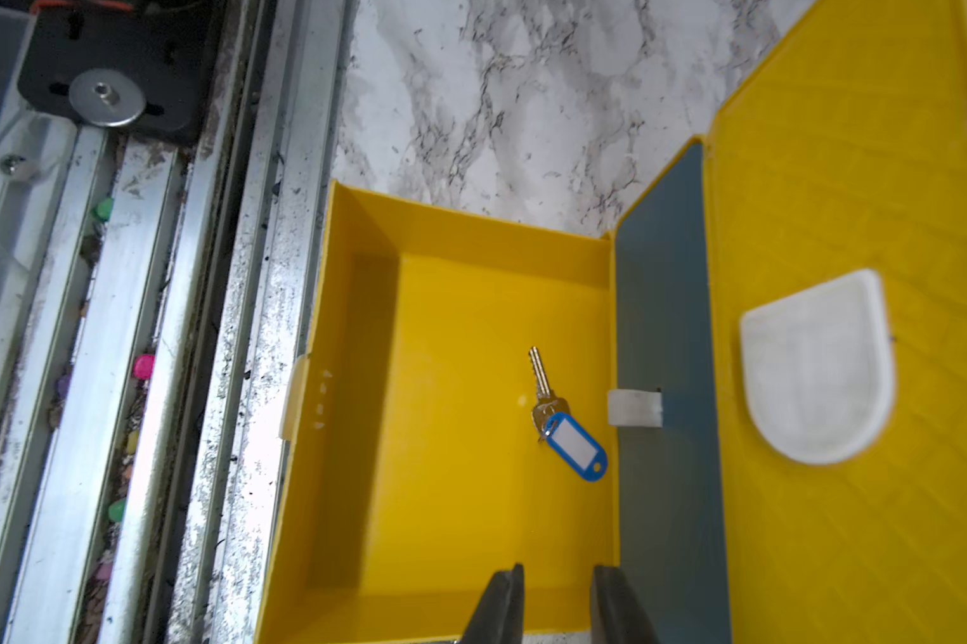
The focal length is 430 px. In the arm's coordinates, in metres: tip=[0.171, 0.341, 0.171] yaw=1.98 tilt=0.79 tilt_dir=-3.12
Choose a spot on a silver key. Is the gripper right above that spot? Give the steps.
Silver key: pixel (553, 404)
Where the gripper would land: (447, 523)
Offset right in the image ~ 0.060 m
Offset up in the image ~ 0.066 m
Image right, in the arm's axes = (cos(yaw), sin(yaw)) = (cos(1.98), sin(1.98)) = (-0.398, 0.917)
Image up, in the arm's axes = (-sin(yaw), cos(yaw)) = (-0.917, -0.398)
Move = offset right * image right + offset up * image up = 0.060 * (-0.398, 0.917) + 0.066 * (-0.917, -0.398) = (-0.084, 0.029) m
Goal = tip + move = (0.171, 0.341) + (-0.084, 0.029) = (0.087, 0.370) m
Distance to move = sqrt((-0.084)**2 + 0.029**2) = 0.089 m
Lined up (within 0.02 m)? 0.089 >= 0.02, so no
